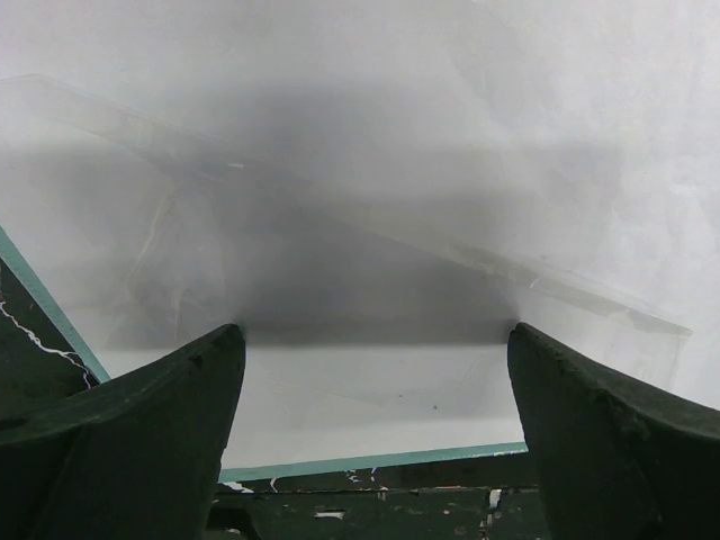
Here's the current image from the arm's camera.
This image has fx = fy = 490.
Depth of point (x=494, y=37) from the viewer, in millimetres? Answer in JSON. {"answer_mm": 98}
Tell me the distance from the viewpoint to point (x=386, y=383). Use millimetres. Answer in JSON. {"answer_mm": 163}
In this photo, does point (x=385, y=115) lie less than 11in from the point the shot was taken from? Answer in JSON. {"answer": true}
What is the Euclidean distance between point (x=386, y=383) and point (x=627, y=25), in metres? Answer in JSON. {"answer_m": 0.119}
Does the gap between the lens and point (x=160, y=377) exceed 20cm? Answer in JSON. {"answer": false}
